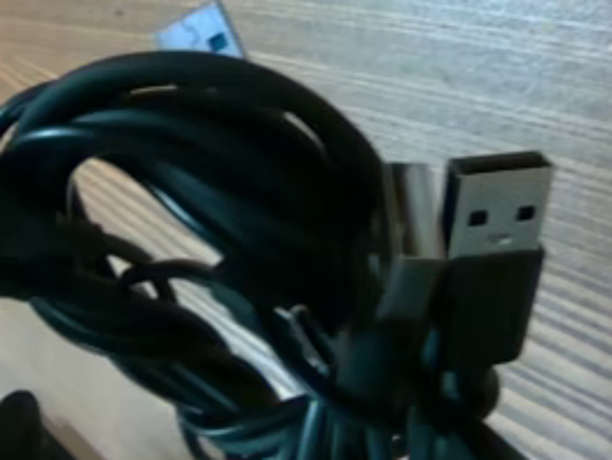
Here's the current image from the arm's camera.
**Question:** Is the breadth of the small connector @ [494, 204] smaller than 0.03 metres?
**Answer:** yes

